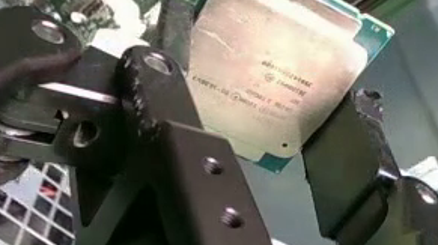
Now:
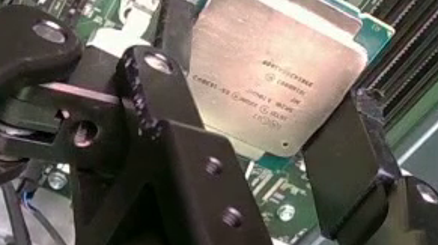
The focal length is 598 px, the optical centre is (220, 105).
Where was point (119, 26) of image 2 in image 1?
out of view
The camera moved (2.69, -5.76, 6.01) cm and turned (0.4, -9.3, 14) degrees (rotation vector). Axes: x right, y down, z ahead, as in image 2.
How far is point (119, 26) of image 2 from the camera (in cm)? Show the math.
In image 1: out of view, so can't triangulate
Depth by eye: about 21.4 cm
